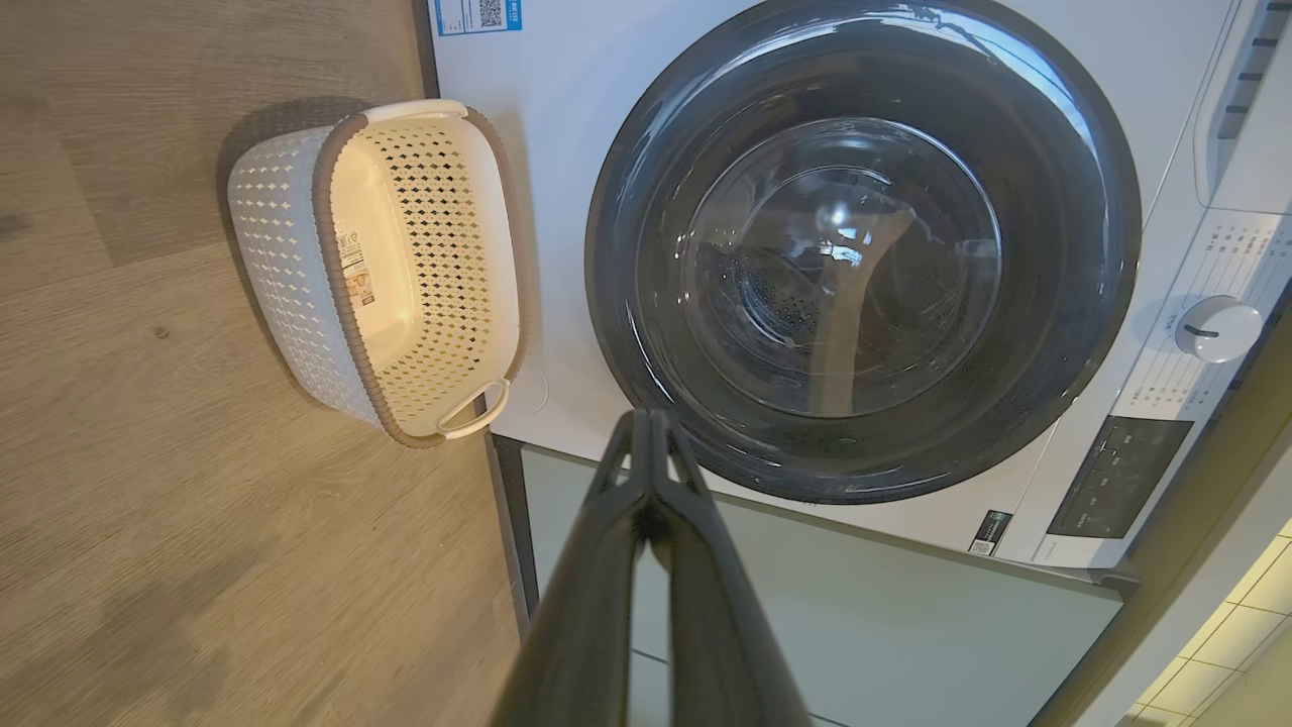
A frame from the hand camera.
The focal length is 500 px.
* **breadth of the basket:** 250 millimetres
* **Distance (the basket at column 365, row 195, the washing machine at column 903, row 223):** 571 millimetres
